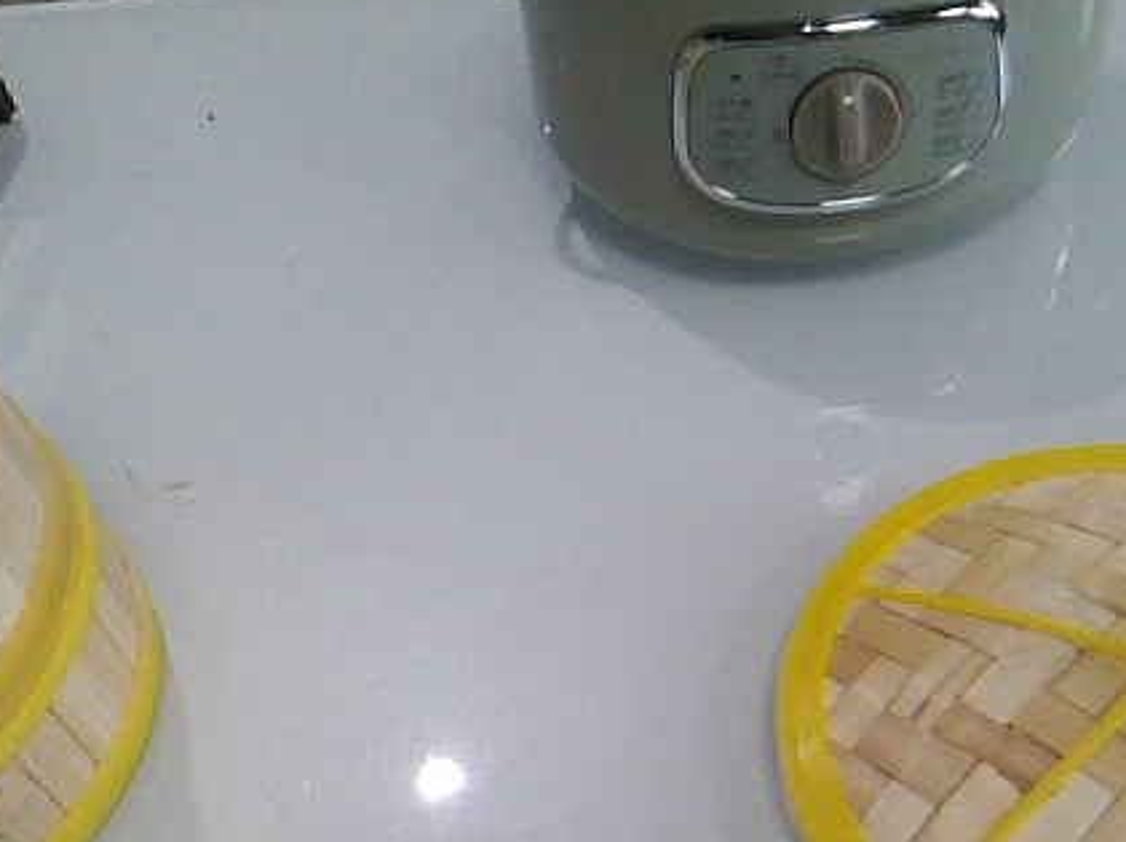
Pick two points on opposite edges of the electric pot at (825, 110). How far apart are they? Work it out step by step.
Physical size ≈ 21.9 cm
Edges: (541, 124), (1079, 124)
Apparent size = 1079 - 541 = 538 px
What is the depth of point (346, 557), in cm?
49.1
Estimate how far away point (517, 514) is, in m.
0.495
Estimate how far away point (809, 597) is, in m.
0.436
